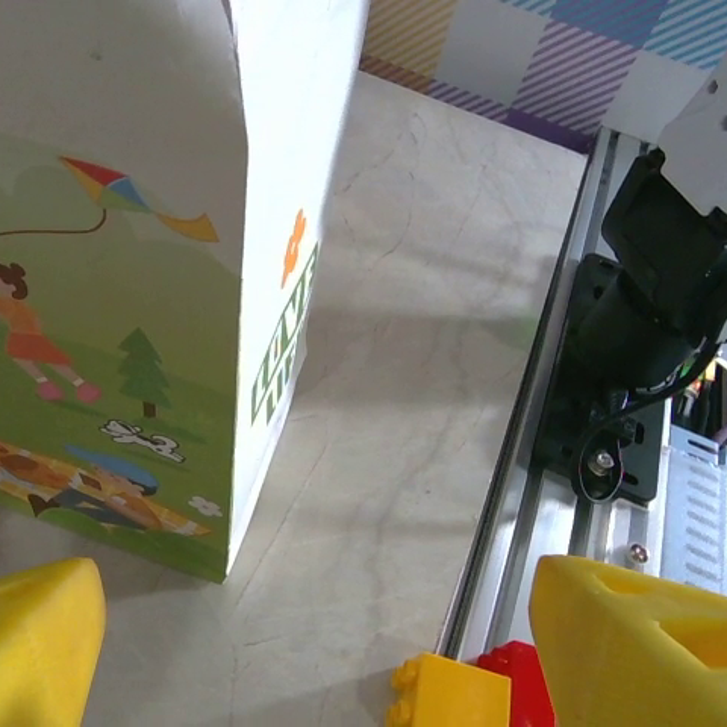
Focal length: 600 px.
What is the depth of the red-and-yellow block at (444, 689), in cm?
25.0
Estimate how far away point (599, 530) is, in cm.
32.6
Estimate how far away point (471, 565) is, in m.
0.304
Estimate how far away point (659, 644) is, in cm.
6.4
